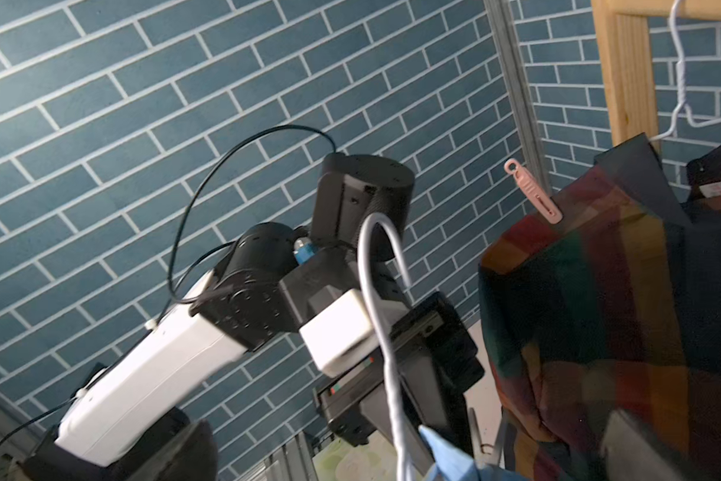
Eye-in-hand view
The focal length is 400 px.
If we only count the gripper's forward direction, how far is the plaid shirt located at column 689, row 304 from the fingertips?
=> Roughly 0.236 metres.
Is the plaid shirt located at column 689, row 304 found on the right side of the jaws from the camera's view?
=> yep
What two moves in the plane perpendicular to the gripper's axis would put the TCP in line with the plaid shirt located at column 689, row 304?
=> Right by 0.267 metres, then down by 0.159 metres.
